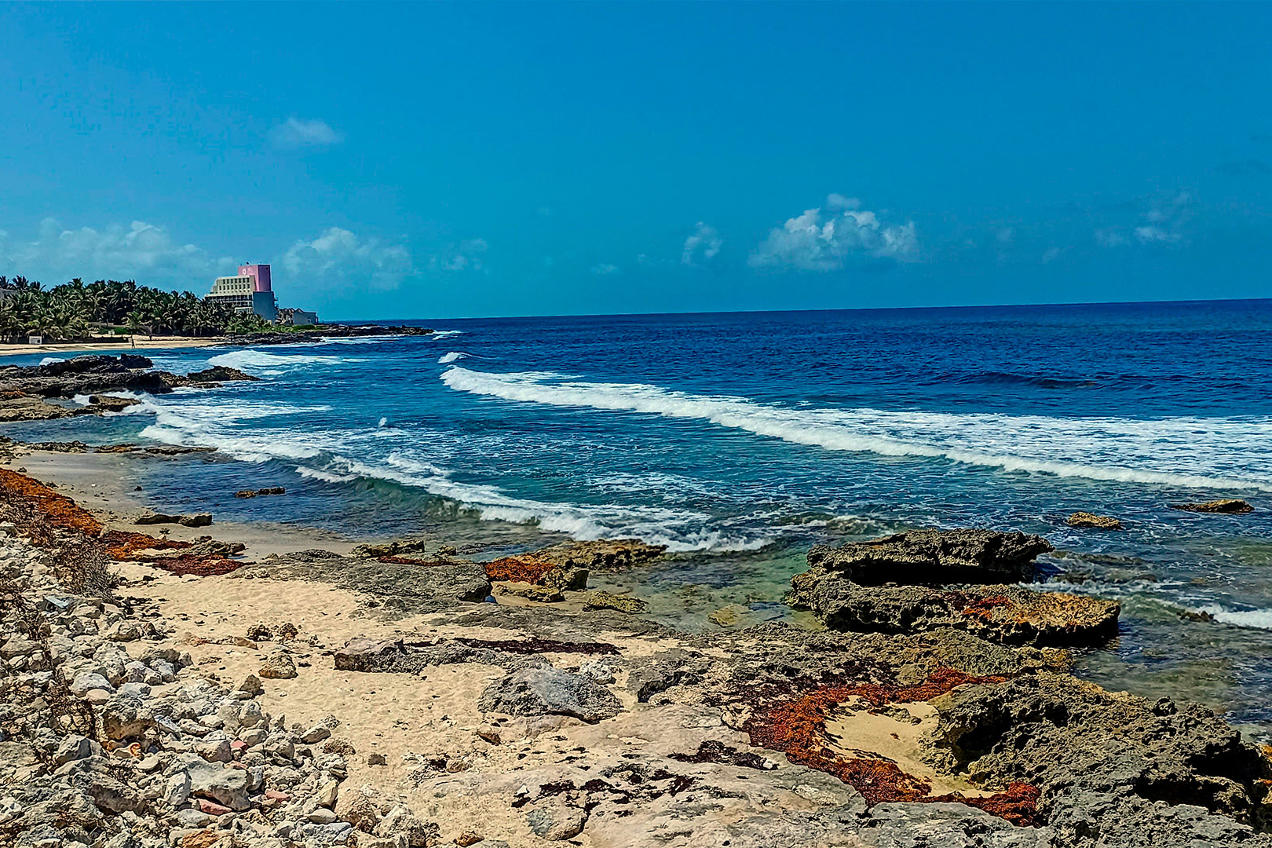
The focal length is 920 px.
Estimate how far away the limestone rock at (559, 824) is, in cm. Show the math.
Edge pixels: (526, 819), (586, 819)
Actual size ≈ 37.6 cm
Size in pixels = 586 - 526 = 60 px
Distance = focal length · actual size / size in pixels = 920 · 37.6 / 60 = 576.5 cm
